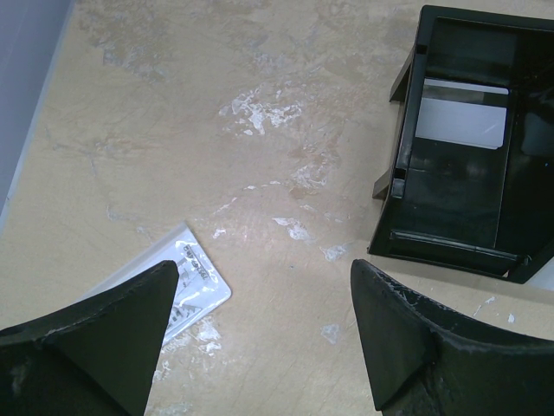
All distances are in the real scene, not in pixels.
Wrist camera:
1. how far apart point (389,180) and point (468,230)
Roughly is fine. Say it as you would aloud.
twelve centimetres
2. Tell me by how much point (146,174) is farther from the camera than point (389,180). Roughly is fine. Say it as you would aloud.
ten centimetres
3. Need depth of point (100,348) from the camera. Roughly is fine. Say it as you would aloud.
eight centimetres
